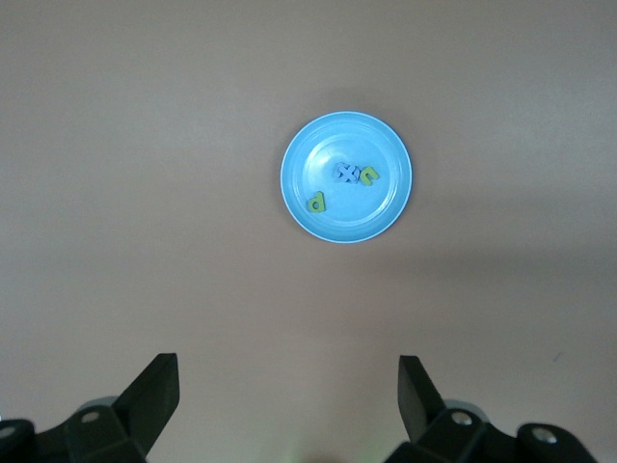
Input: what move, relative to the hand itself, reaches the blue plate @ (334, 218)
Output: 4.6 centimetres to the right, 5.1 centimetres up, 44.3 centimetres forward.
